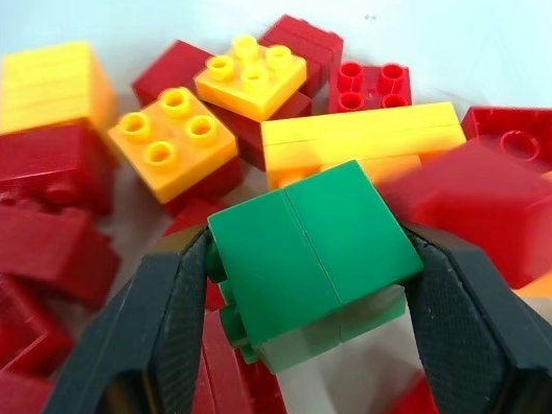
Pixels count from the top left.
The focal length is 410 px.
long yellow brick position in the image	(363, 142)
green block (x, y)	(312, 251)
